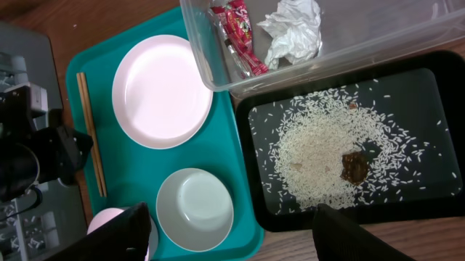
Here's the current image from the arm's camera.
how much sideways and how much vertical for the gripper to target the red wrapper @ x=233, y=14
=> 2 mm right, then 81 mm up
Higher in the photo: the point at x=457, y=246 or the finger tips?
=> the finger tips
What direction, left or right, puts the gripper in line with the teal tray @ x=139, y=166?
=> left
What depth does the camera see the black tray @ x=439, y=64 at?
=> 283 mm
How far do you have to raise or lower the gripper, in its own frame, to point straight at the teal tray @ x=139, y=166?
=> 162 mm down
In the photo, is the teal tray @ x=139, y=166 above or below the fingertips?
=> above
